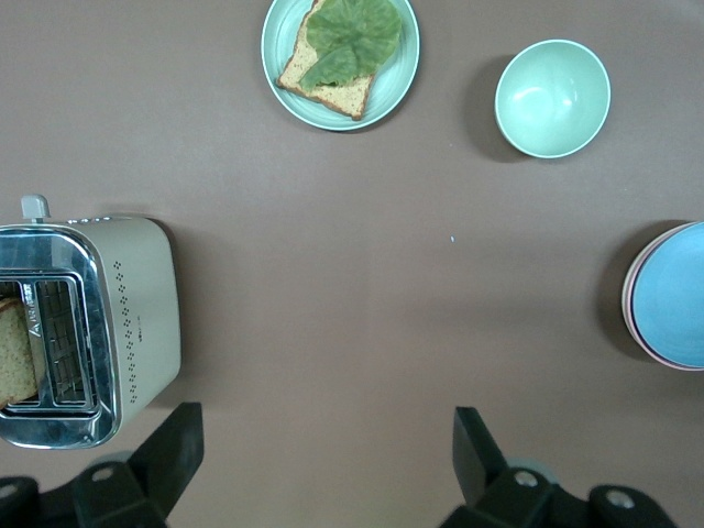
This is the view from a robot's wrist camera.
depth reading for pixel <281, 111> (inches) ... 22
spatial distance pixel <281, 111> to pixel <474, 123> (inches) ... 10
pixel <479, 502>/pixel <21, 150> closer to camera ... pixel <479, 502>
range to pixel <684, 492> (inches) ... 25
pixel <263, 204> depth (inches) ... 23
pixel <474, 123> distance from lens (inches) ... 22
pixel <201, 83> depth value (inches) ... 22
